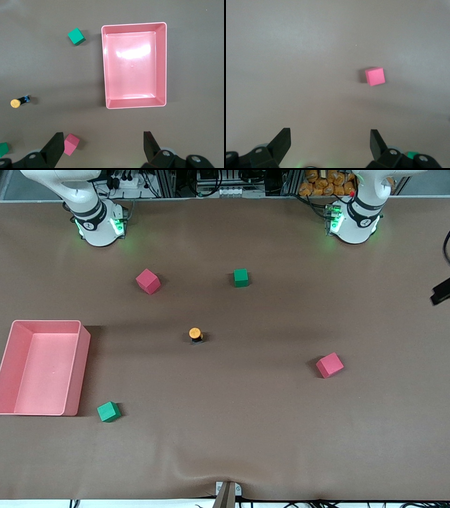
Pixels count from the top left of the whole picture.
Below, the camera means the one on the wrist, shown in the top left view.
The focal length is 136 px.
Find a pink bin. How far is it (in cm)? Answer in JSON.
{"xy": [160, 66], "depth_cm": 57.3}
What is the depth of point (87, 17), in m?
0.581
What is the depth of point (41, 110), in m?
0.652
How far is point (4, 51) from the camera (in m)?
0.608
